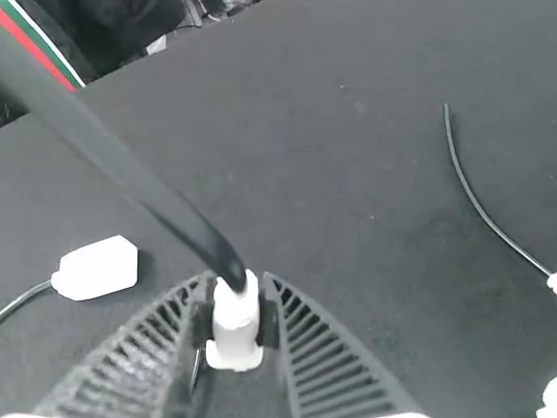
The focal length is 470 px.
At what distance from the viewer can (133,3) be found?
67.5 cm

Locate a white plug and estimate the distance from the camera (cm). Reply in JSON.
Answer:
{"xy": [235, 327], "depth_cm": 11.6}

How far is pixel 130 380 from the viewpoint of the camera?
0.087 m

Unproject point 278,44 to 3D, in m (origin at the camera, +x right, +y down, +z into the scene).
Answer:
(0.000, -0.129, 0.371)

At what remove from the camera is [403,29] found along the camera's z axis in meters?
0.342

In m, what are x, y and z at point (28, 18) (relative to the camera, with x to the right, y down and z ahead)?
(-0.302, -0.231, 0.573)

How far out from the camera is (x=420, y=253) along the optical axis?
0.839 feet

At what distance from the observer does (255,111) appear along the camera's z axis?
0.342 metres

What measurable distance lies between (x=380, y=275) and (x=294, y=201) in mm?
73

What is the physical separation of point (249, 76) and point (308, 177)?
4.34 inches

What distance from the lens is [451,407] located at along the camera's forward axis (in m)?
0.215

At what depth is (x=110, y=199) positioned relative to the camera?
0.338 m

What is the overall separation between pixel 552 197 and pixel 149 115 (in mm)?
282

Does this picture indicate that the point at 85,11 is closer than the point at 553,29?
No

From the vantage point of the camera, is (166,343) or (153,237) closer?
(166,343)

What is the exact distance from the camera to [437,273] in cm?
24.8

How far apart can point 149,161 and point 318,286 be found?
0.164 meters

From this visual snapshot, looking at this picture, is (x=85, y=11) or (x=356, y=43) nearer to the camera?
(x=356, y=43)
